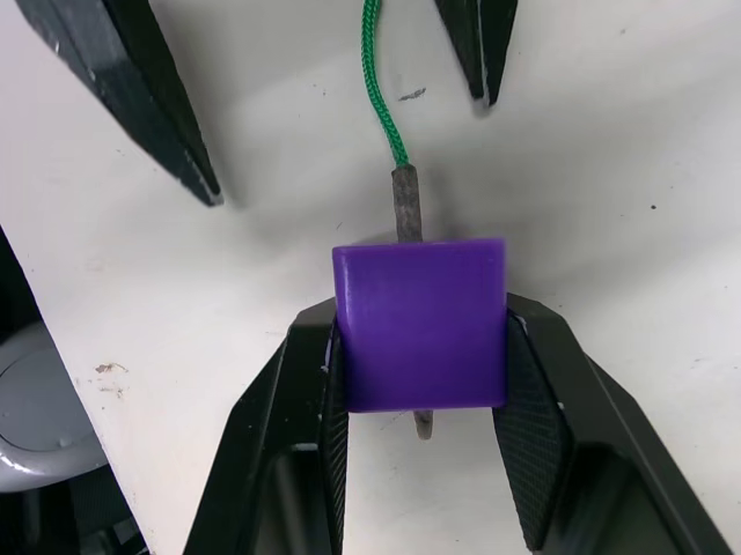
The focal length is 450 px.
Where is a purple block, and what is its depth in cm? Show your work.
Location: (420, 305)
Edge pixels: (339, 329), (505, 322)
Apparent size = √((505 - 339)² + (329 - 322)²) = 166 px
Real size ≈ 2.8 cm
Depth = focal length × real size / apparent size = 450 × 2.8 / 166 = 7.6 cm
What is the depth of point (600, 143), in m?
0.10
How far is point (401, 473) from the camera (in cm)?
9.3
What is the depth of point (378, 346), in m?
0.08
